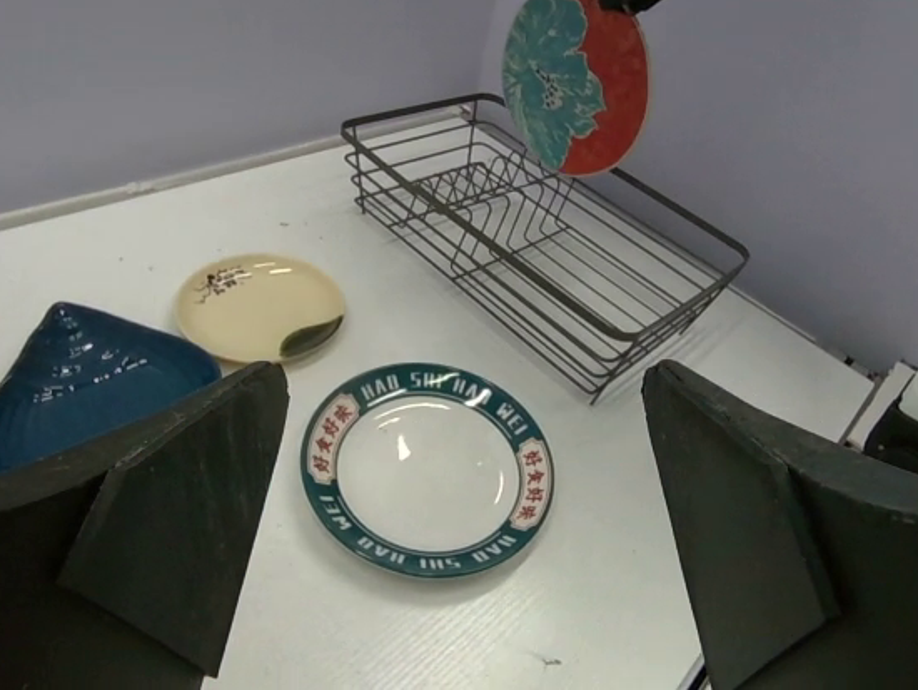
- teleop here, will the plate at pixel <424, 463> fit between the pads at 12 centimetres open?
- no
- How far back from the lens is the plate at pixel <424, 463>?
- approximately 53 centimetres
